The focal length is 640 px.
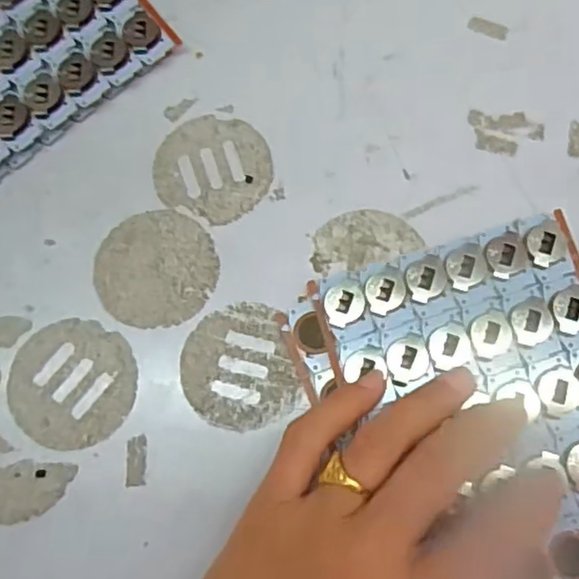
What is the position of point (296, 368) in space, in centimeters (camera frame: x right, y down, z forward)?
(0.3, 3.4, 27.5)

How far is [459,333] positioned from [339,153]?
9.9cm

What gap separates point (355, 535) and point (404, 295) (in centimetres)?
10.3

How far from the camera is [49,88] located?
301mm

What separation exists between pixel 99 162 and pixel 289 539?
18.9cm

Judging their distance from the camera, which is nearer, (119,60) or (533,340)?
(533,340)

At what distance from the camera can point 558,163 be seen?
293 millimetres

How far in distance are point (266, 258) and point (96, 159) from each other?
0.095m

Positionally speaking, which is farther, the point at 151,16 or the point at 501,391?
the point at 151,16

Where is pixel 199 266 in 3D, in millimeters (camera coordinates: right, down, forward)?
(-40, -10, 289)

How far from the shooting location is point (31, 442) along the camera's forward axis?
0.896 feet

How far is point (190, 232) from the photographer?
0.292m

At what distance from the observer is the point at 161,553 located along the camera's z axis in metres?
0.261

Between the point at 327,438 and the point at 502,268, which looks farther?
the point at 502,268

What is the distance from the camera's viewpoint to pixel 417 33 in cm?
31.2

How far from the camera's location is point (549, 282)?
0.273 meters

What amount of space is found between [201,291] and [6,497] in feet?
0.376

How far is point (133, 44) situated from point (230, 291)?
127 mm

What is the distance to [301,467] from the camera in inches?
9.27

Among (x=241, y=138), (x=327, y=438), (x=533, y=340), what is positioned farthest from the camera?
(x=241, y=138)

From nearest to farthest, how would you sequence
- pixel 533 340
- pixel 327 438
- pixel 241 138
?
pixel 327 438, pixel 533 340, pixel 241 138

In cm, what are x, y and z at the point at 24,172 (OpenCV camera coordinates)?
(-12.4, -5.5, 30.4)

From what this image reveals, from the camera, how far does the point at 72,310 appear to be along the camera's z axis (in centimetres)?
28.6
